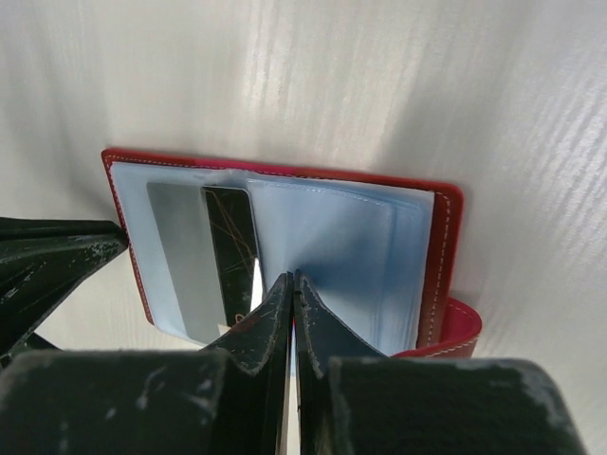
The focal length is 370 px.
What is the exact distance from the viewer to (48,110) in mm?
181

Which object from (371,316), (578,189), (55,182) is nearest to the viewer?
(578,189)

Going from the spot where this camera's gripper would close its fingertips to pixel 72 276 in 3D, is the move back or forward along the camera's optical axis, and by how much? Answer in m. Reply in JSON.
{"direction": "forward", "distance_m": 0.037}

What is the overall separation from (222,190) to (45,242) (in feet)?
0.293

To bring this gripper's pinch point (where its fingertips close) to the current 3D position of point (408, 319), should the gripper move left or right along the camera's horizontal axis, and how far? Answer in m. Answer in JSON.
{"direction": "right", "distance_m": 0.042}

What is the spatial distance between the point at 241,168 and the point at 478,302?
0.321ft

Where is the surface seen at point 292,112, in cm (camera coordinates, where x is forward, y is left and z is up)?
(12.6, 0.4, 4.0)

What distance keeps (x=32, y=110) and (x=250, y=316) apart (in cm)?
17.4

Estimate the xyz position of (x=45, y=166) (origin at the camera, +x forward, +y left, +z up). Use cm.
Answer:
(20.2, 14.2, 3.5)

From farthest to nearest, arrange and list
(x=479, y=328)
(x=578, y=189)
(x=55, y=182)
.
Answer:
(x=55, y=182)
(x=479, y=328)
(x=578, y=189)

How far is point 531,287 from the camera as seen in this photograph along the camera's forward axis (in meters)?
0.117

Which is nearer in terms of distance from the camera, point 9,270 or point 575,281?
point 575,281

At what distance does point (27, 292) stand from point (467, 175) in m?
0.195

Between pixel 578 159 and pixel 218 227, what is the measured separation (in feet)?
0.404

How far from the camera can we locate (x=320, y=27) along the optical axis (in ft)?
0.361

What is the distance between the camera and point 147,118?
0.156m

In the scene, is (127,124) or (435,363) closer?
(435,363)

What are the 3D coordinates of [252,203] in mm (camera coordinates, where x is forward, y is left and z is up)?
(143, 19, 10)

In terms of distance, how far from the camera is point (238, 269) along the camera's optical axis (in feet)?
0.522

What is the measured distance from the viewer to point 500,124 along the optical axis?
0.101 meters

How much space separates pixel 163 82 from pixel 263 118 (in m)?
0.046

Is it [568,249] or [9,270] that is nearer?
[568,249]

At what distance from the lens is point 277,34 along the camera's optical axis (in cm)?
11.6

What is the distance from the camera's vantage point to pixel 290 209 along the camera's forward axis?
138 millimetres

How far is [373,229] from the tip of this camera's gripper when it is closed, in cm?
4.1

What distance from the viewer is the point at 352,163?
0.410 ft

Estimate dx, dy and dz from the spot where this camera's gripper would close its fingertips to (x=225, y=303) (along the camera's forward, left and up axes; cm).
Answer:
(2.3, 3.2, -1.4)
